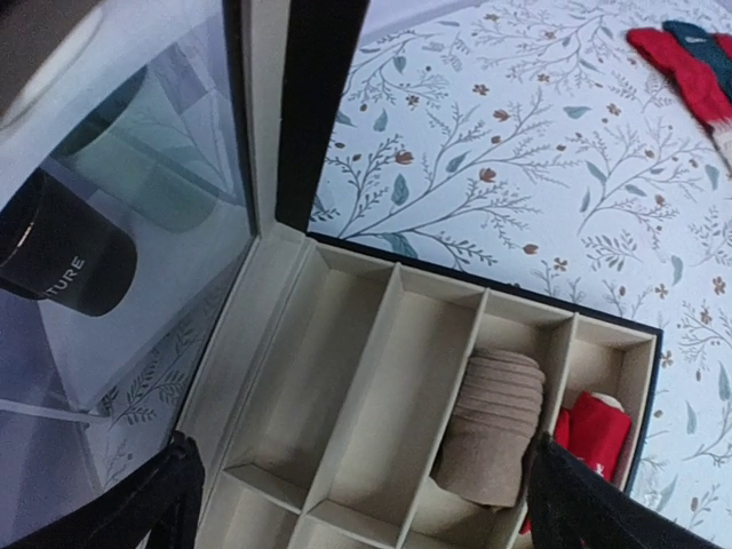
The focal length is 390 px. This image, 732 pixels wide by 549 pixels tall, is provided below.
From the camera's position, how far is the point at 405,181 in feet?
1.066

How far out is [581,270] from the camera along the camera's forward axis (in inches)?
10.59

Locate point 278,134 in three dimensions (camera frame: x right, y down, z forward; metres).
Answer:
(-0.034, -0.054, 0.149)

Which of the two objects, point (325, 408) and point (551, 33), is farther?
point (551, 33)

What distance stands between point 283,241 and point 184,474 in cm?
17.7

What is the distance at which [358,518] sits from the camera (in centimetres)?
21.4

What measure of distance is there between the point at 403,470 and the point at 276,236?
0.174 metres

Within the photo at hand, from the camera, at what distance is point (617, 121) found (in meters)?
0.313

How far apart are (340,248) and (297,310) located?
0.165ft

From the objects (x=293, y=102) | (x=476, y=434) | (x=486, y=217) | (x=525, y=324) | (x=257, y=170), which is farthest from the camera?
(x=486, y=217)

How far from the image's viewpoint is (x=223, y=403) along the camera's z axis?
21.9 centimetres

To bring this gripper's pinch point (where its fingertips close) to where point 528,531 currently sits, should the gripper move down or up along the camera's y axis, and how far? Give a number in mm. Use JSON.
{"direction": "down", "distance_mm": 97}

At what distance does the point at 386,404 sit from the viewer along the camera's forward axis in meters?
0.253

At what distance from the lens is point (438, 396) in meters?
0.248

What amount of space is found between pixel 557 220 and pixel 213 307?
26.4 centimetres

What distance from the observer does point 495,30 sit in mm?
388

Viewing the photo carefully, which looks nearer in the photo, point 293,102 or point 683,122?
point 293,102

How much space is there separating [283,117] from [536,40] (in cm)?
39.3

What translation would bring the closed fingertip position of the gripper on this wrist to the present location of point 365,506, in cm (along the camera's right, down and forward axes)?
(0.1, 10.6, 13.4)

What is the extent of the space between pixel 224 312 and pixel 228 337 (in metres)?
0.016

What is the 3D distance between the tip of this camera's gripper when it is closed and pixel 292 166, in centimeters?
13.2

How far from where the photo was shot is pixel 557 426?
197 millimetres

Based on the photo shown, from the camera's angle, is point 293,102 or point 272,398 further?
point 272,398

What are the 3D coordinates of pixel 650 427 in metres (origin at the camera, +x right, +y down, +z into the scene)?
(0.209, 0.115, 0.215)

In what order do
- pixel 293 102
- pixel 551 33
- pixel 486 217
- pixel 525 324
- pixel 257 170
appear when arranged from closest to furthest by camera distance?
pixel 293 102, pixel 257 170, pixel 525 324, pixel 486 217, pixel 551 33

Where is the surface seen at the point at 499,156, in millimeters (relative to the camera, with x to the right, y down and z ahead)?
(120, -99, 319)

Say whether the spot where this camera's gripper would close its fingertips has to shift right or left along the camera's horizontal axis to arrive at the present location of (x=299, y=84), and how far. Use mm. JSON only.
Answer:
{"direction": "left", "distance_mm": 22}
